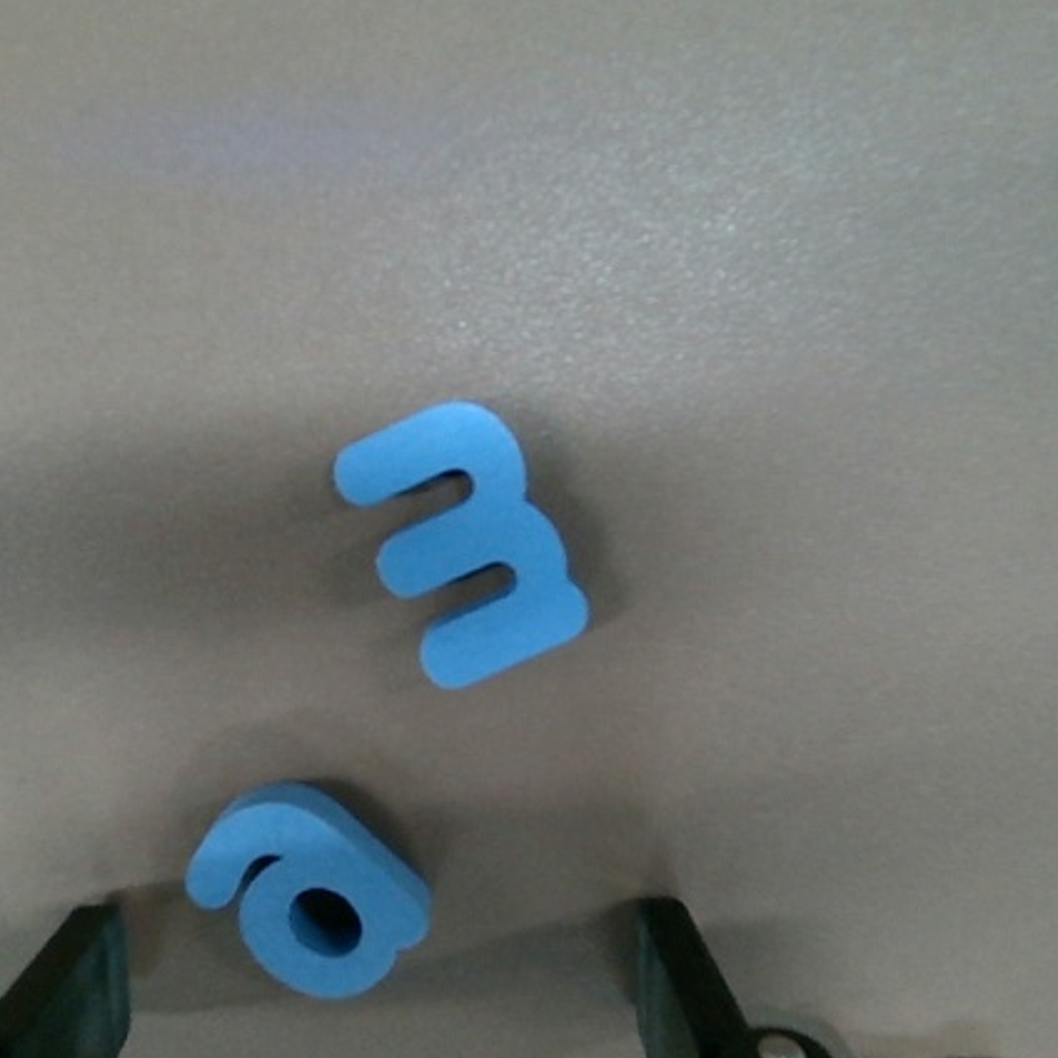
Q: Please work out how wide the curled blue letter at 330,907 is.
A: around 33mm
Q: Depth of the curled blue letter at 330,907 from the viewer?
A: around 143mm
